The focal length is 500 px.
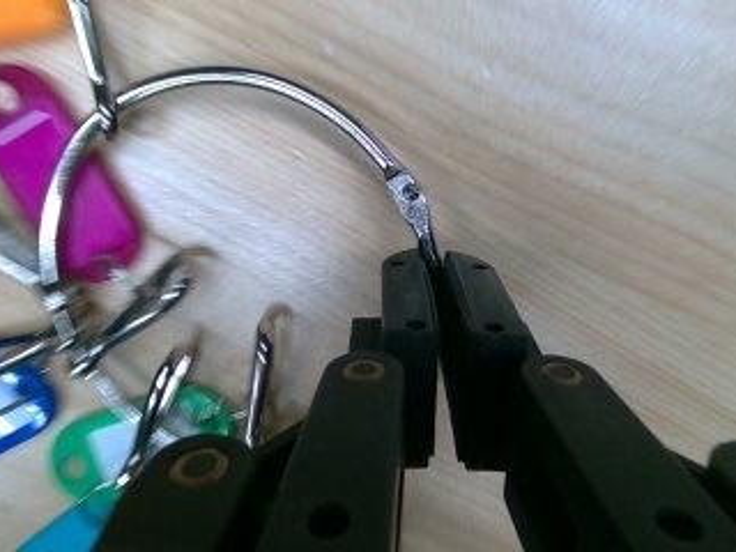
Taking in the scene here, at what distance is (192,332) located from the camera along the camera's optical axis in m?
0.121

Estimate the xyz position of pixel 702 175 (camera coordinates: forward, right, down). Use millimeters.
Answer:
(105, 73, -22)

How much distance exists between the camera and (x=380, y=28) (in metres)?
0.100

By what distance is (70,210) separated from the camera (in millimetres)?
112

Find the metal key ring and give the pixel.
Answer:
(251,88)

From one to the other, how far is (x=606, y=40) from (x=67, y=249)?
12.3 cm

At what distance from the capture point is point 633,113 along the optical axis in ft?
0.334

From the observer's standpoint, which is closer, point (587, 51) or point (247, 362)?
point (587, 51)

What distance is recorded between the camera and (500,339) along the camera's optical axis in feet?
0.238

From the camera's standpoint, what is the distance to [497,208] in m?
0.109

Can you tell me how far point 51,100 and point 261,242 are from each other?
50 millimetres

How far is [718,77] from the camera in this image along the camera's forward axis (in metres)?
0.099

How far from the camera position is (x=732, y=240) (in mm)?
108

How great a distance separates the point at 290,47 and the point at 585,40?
5.9 cm

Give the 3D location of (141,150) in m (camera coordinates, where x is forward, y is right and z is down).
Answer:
(0.109, -0.048, -0.027)

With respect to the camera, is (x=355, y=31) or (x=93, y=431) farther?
(x=93, y=431)

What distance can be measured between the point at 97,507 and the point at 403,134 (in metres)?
0.123
